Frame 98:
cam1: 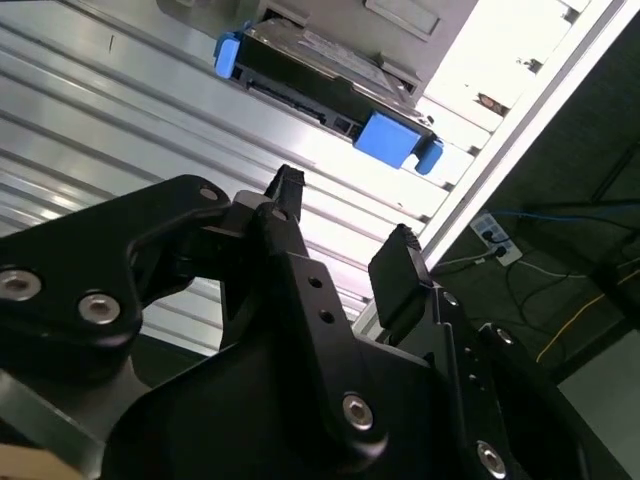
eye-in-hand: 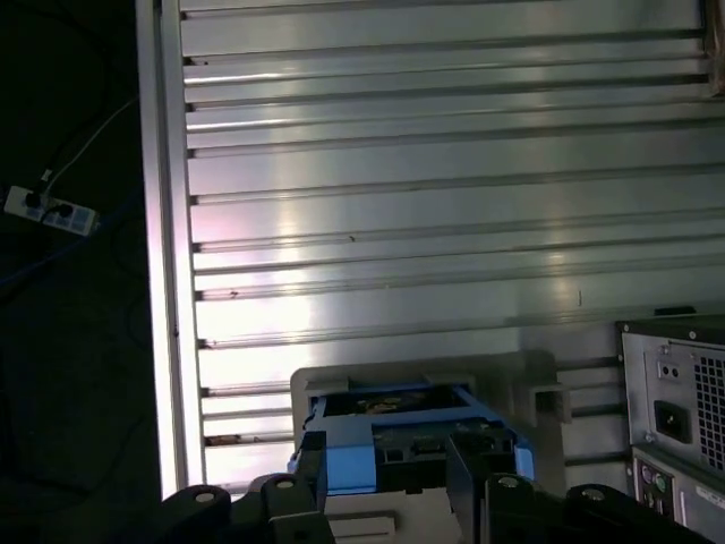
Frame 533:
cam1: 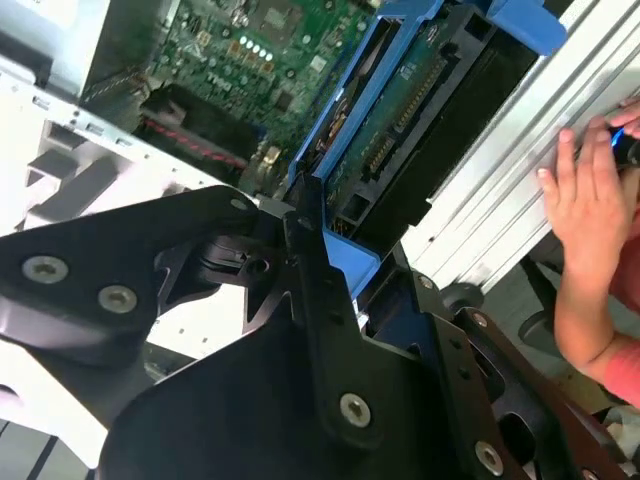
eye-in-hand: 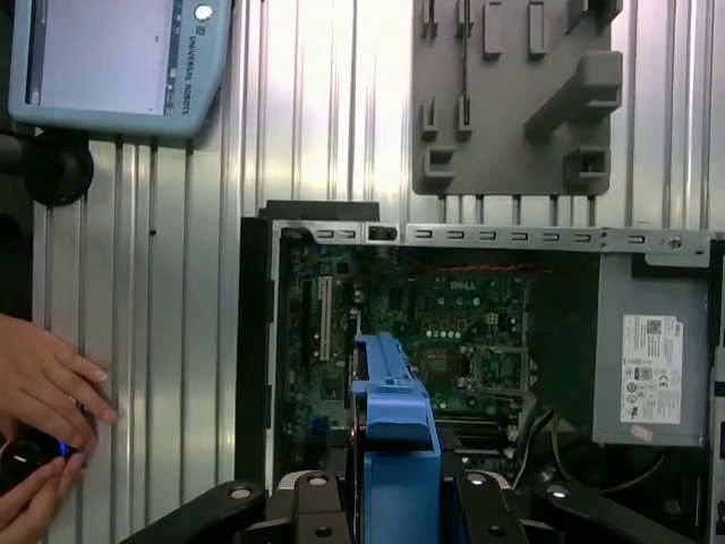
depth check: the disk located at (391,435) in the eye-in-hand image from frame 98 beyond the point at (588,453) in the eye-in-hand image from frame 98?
no
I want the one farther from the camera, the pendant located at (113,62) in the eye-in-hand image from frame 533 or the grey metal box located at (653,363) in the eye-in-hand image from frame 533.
the pendant
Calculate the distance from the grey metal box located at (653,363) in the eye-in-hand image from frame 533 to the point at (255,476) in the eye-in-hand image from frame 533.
29.7 centimetres
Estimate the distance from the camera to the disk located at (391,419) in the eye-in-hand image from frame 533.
12.8 centimetres
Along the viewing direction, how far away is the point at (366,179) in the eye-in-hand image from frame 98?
37.7 centimetres
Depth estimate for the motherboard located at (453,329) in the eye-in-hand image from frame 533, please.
46.7 centimetres
